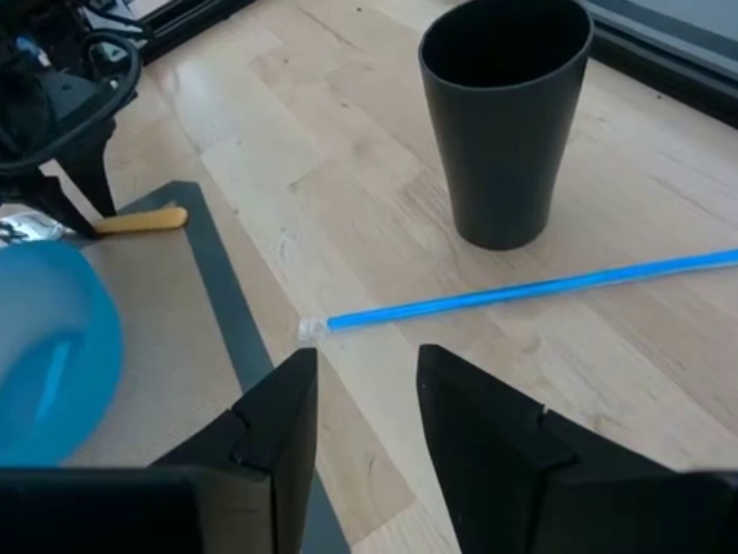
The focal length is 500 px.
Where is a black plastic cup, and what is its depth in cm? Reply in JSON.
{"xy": [505, 46], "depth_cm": 26.4}
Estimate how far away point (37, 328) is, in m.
0.380
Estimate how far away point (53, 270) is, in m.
0.367
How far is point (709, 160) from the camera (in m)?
0.306
